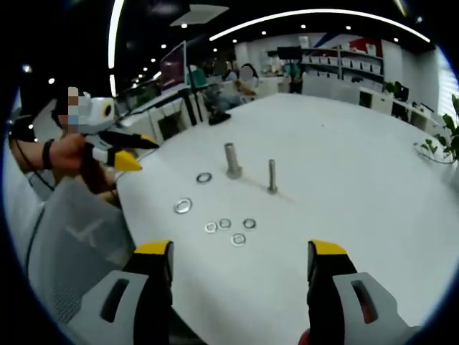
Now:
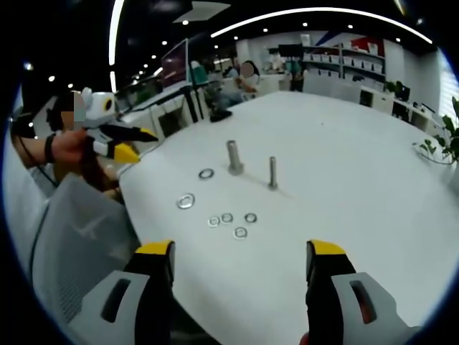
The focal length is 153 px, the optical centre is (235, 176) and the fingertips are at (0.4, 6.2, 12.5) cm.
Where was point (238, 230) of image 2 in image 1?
[236, 237]
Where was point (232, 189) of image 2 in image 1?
[230, 193]
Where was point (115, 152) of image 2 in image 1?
[116, 160]
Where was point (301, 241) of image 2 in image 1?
[302, 243]
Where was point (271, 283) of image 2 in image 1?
[269, 288]
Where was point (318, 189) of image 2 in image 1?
[318, 192]
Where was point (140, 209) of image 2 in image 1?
[137, 213]
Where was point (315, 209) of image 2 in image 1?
[315, 213]
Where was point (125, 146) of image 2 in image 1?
[125, 154]
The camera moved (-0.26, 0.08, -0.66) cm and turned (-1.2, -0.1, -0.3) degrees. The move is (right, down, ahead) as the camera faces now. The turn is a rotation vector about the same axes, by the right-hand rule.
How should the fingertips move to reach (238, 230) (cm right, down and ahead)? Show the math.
In image 1: (236, 237)
Lens distortion: small
Without the rotation = (236, 237) rotated by (1.2, 0.1, 0.3) degrees = (236, 233)
Shift in y = 233 − 230 = 3 px, too small to triangulate
Depth by eye ≈ 20.8 cm
Right of the camera ≈ 0.5 cm
Down from the camera ≈ 7.8 cm
Offset = (right, down, depth) − fingertips = (0.5, 7.8, 20.8) − (0.4, 6.2, 12.5) = (0.1, 1.6, 8.3) cm
Would closing now pinch that exact spot? no
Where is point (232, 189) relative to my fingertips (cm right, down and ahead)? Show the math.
In image 1: (230, 193)
Lens distortion: small
Without the rotation = (230, 193) rotated by (1.2, 0.1, 0.3) degrees = (230, 190)
Shift in x = 230 − 232 = -2 px, too small to triangulate
Depth by eye ≈ 27.7 cm
Right of the camera ≈ -0.4 cm
Down from the camera ≈ 2.4 cm
Offset = (right, down, depth) − fingertips = (-0.4, 2.4, 27.7) − (0.4, 6.2, 12.5) = (-0.8, -3.8, 15.2) cm
Would closing now pinch that exact spot? no
